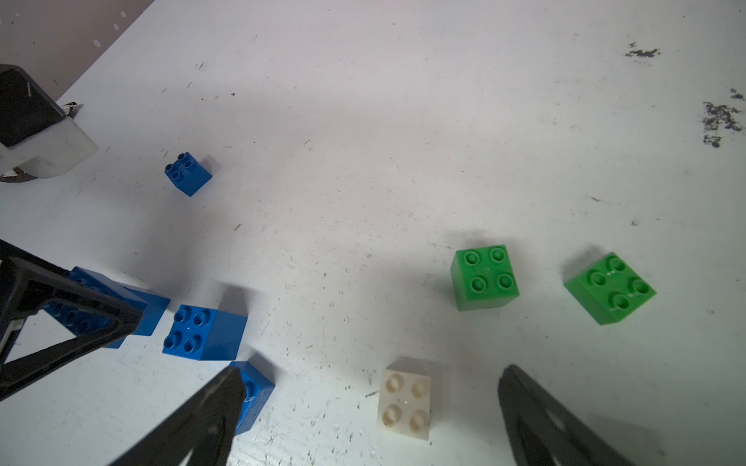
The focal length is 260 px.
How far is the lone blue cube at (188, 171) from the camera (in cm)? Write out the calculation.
Real span ≈ 3.2 cm
Edge pixels: (175, 185), (198, 162)
Span in pixels = √((198 − 175)² + (185 − 162)²) = 33 px
Distance from the camera = focal length × real span / span in pixels = 260 × 3.2 / 33 = 25.2 cm
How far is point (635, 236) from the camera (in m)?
0.197
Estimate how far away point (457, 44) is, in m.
0.314
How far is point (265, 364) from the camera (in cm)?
20.5
